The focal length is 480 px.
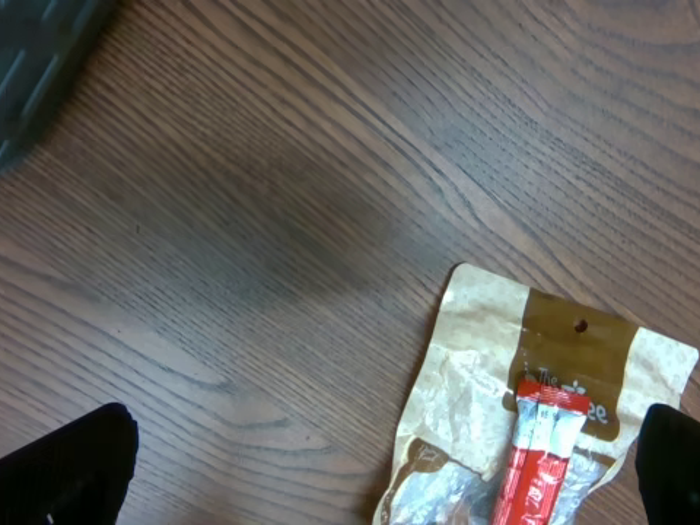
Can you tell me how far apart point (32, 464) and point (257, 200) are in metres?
0.17

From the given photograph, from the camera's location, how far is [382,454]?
0.27 meters

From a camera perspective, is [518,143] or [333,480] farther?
[333,480]

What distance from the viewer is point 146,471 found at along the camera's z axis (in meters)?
0.27

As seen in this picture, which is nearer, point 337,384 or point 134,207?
point 134,207

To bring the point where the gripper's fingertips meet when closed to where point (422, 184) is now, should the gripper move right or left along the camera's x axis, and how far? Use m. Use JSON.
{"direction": "right", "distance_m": 0.031}

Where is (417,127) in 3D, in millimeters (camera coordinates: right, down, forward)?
(33, -64, 224)

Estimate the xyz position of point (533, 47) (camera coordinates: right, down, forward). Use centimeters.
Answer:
(8.6, -10.0, 21.5)

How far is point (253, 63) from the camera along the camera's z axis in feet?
0.71

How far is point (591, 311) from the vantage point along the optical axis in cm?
24.9

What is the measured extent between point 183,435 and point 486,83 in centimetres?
24.3

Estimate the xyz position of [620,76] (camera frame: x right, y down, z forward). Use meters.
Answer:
(0.130, -0.090, 0.219)

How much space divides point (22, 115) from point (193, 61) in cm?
7.2

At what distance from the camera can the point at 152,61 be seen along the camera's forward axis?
8.50 inches

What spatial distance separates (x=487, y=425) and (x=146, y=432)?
18.6cm

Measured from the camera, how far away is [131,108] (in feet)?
0.73

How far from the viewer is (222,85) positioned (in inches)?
8.61

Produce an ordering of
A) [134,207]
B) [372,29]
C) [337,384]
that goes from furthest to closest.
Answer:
[337,384] > [134,207] > [372,29]

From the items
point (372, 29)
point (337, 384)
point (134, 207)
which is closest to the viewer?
point (372, 29)

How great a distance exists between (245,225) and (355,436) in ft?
0.44

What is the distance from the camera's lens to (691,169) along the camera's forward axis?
0.758 ft

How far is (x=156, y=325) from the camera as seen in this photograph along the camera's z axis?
9.83 inches

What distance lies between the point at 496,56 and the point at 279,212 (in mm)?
126

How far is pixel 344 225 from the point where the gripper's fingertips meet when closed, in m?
0.15

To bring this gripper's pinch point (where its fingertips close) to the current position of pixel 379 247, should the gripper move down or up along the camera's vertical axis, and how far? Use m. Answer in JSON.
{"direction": "up", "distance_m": 0.042}

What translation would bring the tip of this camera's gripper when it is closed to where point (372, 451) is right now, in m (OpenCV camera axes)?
(0.008, 0.074, 0.176)
